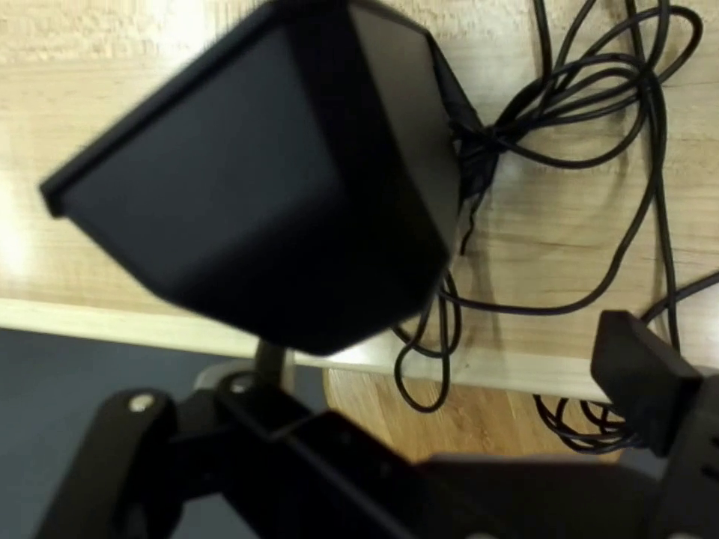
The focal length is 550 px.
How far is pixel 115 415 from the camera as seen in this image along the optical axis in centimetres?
10.0

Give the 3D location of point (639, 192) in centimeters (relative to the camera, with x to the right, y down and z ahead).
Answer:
(11.1, -3.1, 22.1)

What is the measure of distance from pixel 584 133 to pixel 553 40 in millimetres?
38

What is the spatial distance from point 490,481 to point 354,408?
1.892ft

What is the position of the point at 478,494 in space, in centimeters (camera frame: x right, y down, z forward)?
(1.8, 3.4, 8.3)

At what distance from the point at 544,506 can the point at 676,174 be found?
177 mm

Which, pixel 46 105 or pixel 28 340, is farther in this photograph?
pixel 28 340

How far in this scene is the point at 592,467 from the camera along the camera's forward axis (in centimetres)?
9.5

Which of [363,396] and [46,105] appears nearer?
[46,105]

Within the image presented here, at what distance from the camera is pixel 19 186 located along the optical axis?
0.991 feet

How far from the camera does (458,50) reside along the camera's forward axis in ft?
0.739

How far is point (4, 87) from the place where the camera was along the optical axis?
28.8 cm

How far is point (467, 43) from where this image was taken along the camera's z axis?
0.224 m

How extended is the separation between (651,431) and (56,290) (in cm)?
30.7

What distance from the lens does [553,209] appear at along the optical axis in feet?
0.759

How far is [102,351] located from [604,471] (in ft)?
5.920

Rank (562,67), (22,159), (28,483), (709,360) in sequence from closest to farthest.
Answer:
(562,67), (709,360), (22,159), (28,483)

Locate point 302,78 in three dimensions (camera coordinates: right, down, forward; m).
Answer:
(-0.009, -0.031, 0.088)

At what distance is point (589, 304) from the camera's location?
238 millimetres

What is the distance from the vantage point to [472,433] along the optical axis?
0.620 m

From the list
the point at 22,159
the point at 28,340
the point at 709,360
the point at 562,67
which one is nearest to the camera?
the point at 562,67

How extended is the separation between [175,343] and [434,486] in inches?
9.84

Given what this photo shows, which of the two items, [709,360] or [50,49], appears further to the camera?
[50,49]
